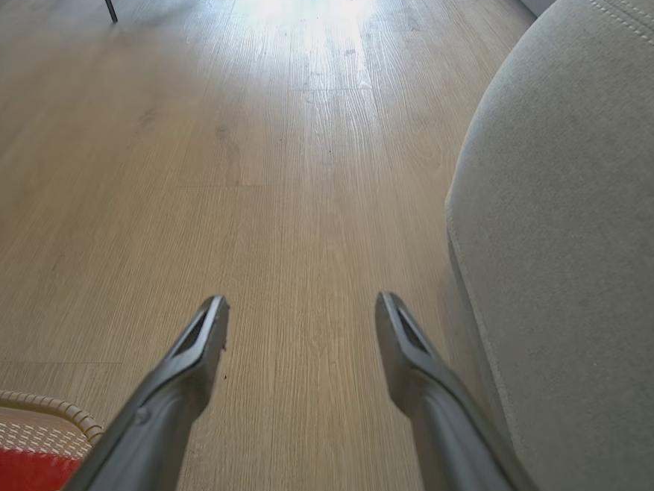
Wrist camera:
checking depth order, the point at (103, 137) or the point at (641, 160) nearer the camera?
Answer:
point at (641, 160)
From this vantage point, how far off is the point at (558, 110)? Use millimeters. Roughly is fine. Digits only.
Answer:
232
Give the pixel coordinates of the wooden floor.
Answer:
(118, 163)
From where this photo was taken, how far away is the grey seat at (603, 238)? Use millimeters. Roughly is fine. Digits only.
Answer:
195
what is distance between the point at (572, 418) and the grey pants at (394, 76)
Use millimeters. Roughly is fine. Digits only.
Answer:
Not in frame
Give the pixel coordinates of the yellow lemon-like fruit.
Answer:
Not in frame
